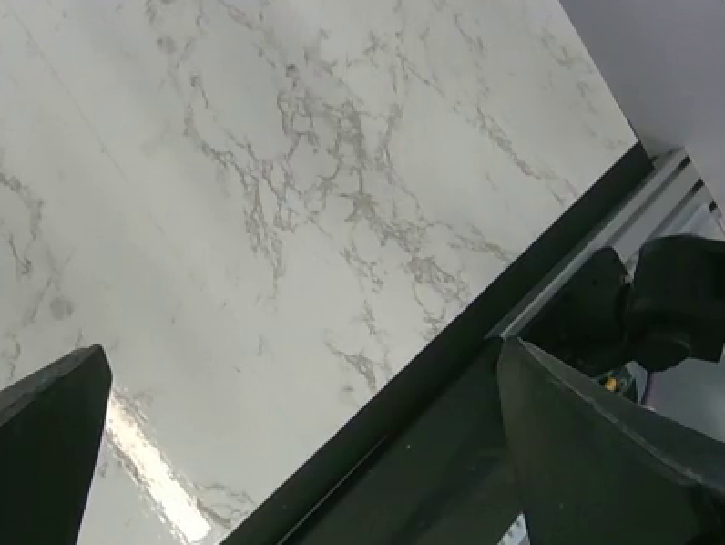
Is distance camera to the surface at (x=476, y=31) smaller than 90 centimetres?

yep

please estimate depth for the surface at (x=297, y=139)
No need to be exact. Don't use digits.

fifty-two centimetres

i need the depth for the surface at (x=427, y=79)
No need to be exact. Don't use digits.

sixty-one centimetres

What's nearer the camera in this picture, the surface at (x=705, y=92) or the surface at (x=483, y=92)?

the surface at (x=483, y=92)

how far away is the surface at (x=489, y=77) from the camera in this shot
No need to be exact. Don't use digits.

sixty-six centimetres

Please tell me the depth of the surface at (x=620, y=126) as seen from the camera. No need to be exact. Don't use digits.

seventy-six centimetres

